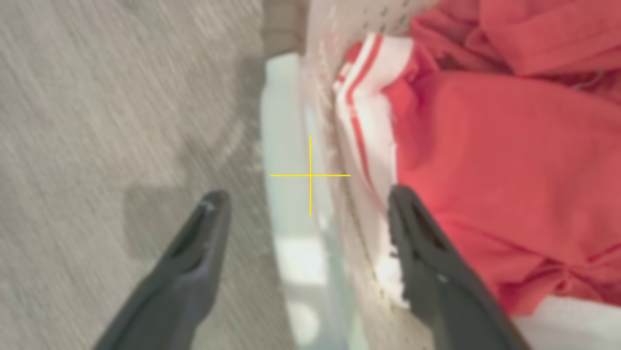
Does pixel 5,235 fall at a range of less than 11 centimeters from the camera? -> no
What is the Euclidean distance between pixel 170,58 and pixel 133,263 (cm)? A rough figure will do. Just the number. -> 13
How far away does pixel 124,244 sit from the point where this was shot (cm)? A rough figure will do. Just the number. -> 27
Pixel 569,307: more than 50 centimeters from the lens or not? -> no
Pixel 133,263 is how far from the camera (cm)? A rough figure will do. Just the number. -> 27
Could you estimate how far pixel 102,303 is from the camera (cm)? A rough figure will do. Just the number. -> 27
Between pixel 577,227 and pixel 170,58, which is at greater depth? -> pixel 170,58
